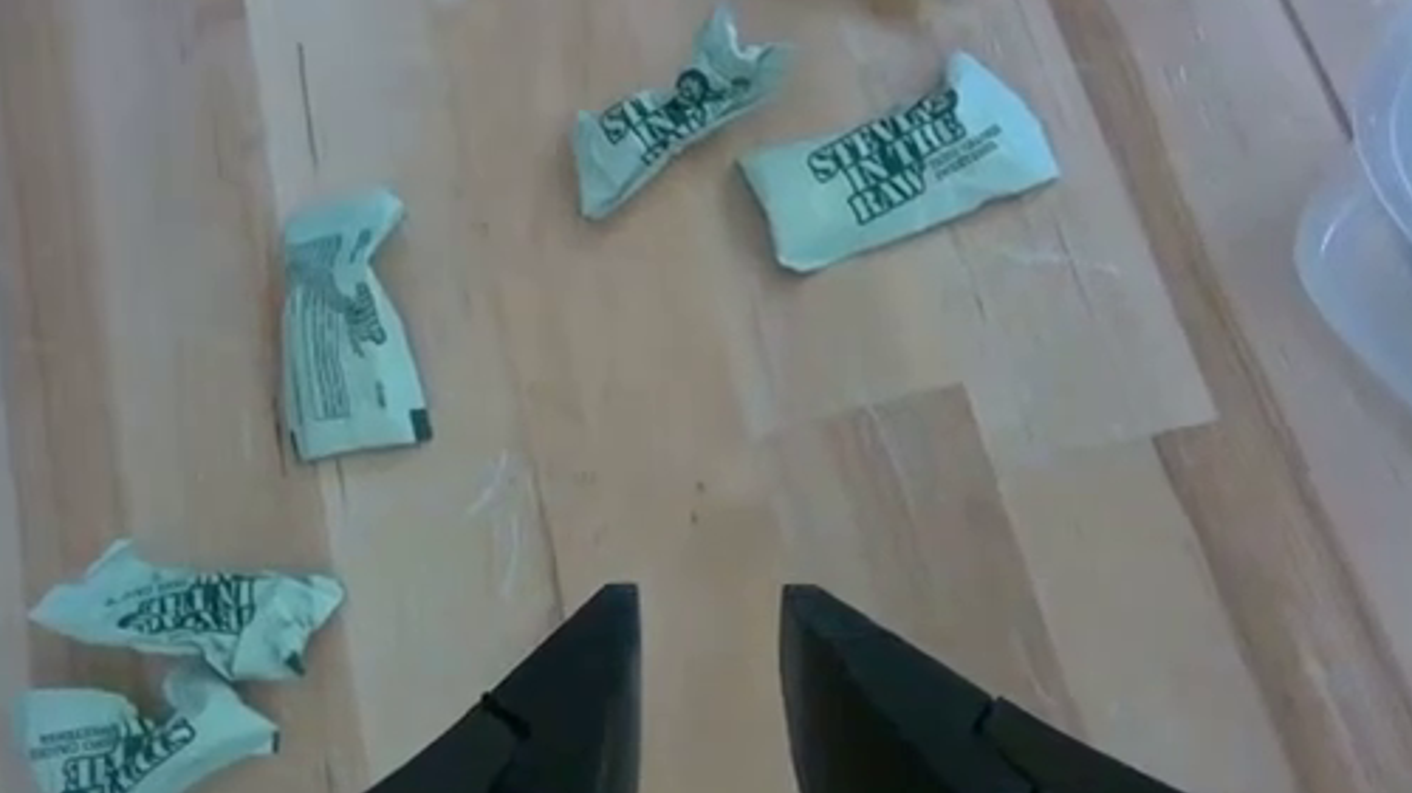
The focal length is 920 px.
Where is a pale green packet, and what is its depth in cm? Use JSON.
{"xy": [862, 187], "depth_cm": 18.7}
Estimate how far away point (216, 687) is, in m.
0.18
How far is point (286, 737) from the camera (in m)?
0.18
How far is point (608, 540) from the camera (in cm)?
18.4
